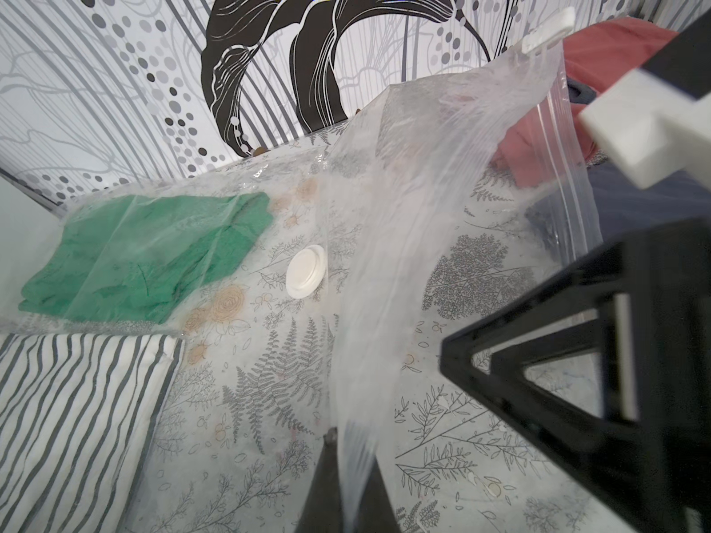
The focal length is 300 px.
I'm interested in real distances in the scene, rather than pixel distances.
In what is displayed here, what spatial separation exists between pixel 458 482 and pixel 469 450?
21 millimetres

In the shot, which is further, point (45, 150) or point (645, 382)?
point (45, 150)

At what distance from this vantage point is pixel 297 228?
0.362m

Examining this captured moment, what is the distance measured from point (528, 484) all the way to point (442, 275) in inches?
6.22

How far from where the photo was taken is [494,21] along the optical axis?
0.450 m

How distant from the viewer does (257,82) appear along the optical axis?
1.405ft

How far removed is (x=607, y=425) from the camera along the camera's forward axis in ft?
0.262

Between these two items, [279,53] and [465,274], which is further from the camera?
[279,53]

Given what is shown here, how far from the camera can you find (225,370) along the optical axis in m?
0.282

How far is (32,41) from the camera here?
0.337m

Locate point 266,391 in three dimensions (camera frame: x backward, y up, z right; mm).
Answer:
(-265, -105, -80)

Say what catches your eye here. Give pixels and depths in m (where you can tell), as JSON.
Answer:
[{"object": "round white valve", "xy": [305, 273], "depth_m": 0.324}, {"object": "bag", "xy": [419, 185]}, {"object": "white clip", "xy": [548, 30]}]

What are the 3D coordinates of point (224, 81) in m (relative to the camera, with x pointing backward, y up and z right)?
(-0.418, 0.245, -0.186)

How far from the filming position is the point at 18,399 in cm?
31.0

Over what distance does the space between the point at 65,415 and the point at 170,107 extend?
0.381 meters

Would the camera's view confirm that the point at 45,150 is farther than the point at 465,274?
Yes

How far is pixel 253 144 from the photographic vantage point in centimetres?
48.9

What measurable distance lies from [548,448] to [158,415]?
31.2cm
